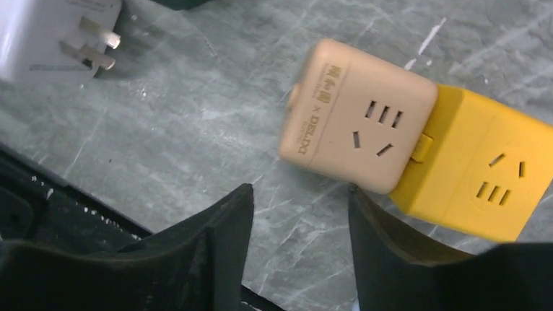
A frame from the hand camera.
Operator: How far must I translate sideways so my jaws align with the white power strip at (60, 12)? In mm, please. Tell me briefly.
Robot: Estimate: 109 mm to the left.
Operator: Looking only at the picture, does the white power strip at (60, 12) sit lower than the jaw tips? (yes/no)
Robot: No.
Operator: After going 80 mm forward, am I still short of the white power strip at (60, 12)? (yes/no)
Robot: no
